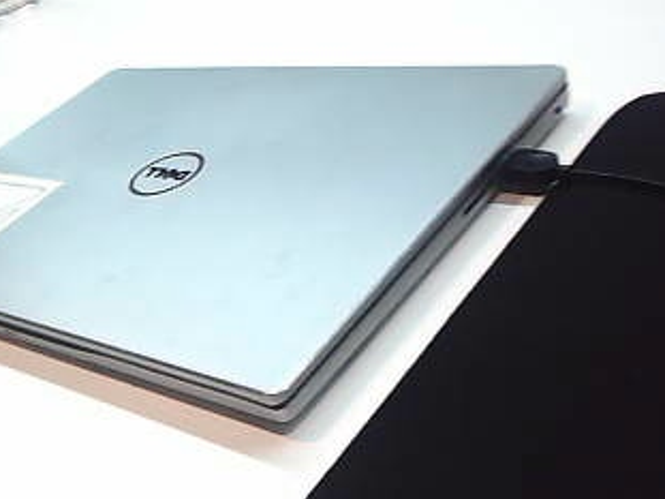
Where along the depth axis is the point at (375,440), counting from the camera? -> 0.306 m.
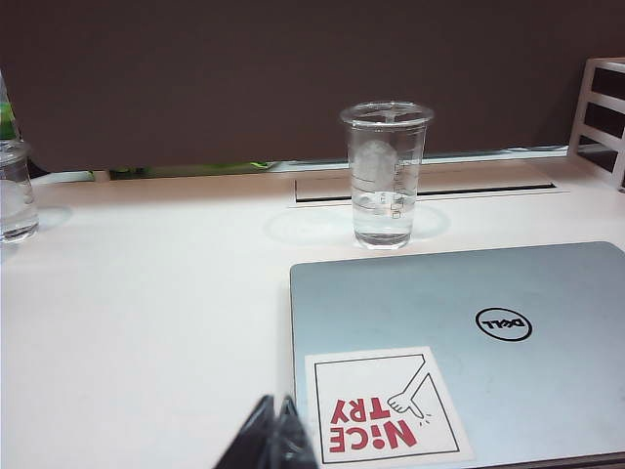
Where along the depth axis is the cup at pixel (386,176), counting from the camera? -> 0.448 m.
